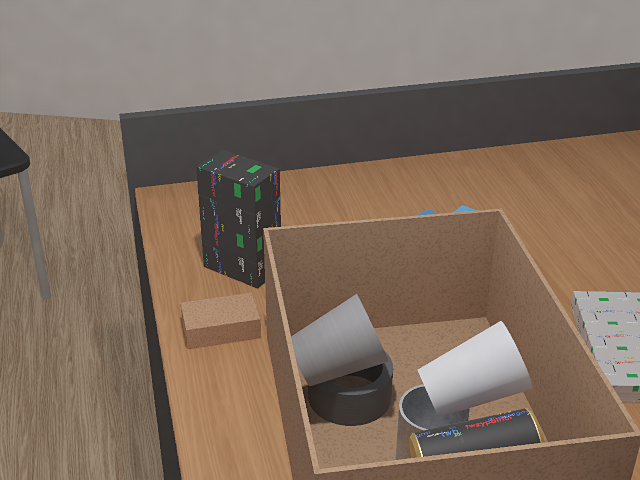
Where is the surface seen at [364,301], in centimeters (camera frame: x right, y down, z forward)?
(5.8, 8.0, 122.3)

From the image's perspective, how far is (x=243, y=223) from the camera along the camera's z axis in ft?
4.202

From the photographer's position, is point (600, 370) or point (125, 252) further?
point (125, 252)

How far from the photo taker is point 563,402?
1022mm

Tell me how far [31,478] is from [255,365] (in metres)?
1.233

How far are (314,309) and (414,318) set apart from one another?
0.451 feet

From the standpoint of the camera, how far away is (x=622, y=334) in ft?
3.943

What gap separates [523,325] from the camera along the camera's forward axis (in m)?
1.126

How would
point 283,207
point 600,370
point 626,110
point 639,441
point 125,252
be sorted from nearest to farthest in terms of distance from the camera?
1. point 639,441
2. point 600,370
3. point 283,207
4. point 626,110
5. point 125,252

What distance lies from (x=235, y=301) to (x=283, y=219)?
265 mm

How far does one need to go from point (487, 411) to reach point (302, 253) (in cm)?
29.2

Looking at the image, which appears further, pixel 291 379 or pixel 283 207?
pixel 283 207

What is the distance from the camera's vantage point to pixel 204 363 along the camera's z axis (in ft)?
3.916

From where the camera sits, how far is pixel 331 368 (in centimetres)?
104.9

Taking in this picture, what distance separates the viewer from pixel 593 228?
146.5cm

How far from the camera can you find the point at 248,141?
156.8 cm

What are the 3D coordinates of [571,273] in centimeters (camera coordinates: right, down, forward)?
(36.2, 4.8, 136.3)
